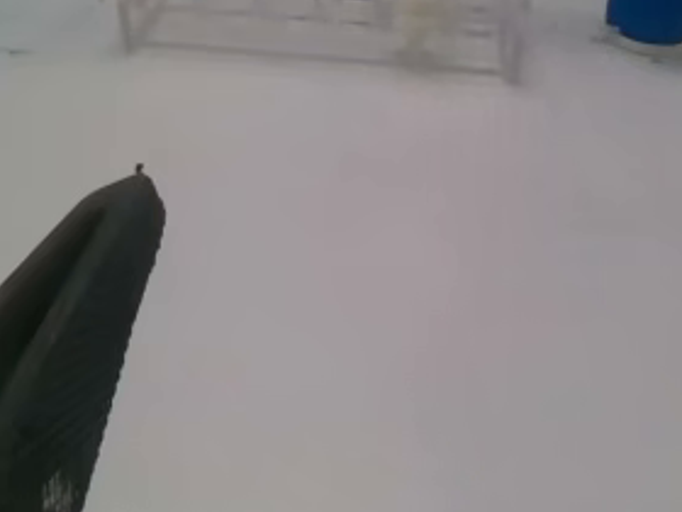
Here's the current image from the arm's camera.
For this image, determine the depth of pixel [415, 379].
11.6 inches.
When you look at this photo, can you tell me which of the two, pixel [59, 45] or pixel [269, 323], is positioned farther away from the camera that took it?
Pixel [59, 45].
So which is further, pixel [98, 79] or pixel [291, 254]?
Pixel [98, 79].
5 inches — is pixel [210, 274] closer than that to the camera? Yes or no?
No.
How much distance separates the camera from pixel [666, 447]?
10.8 inches.
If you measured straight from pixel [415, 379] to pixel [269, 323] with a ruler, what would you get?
2.5 inches.
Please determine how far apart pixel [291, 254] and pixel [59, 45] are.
9.2 inches.
